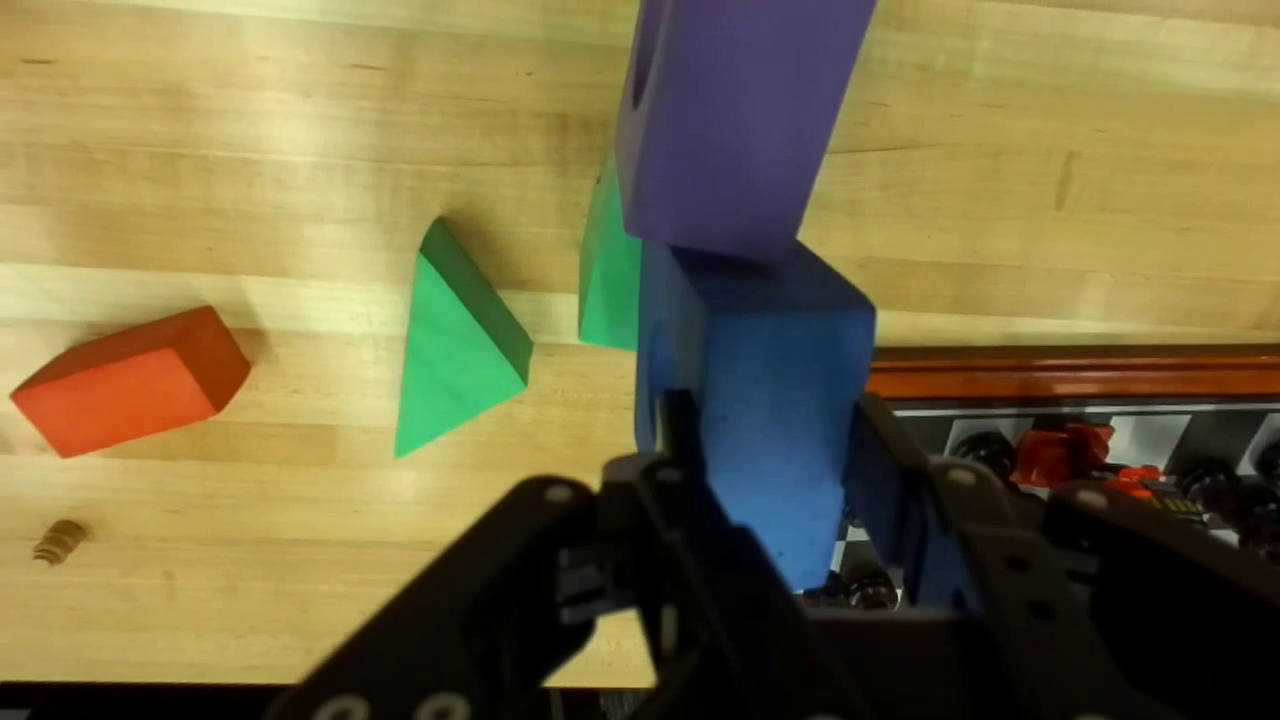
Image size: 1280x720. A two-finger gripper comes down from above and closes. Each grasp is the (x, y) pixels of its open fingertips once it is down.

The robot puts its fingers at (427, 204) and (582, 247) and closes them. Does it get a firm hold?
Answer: No

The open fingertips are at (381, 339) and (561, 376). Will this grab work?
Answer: Yes

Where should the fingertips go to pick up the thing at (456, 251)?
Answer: [[393, 323], [557, 352]]

